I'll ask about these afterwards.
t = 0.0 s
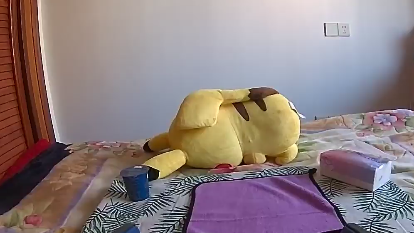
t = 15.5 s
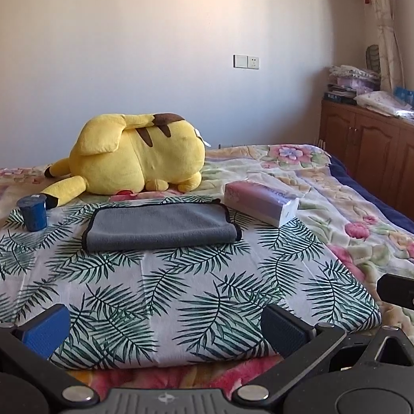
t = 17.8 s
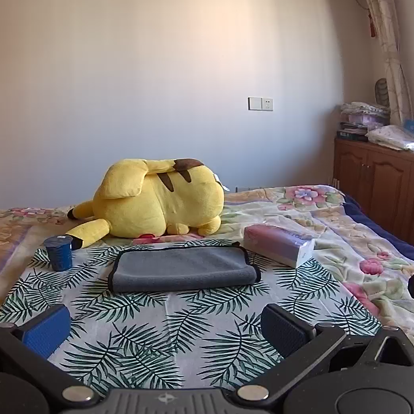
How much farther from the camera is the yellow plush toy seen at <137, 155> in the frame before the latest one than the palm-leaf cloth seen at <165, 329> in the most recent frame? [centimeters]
33.8 centimetres
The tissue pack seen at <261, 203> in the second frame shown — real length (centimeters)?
17.6 centimetres
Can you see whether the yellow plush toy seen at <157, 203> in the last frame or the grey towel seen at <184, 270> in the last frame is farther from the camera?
the yellow plush toy
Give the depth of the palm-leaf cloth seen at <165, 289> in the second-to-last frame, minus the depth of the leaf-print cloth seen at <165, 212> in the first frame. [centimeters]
-17.5 centimetres
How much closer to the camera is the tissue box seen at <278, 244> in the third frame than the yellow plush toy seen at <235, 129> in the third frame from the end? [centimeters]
25.1 centimetres
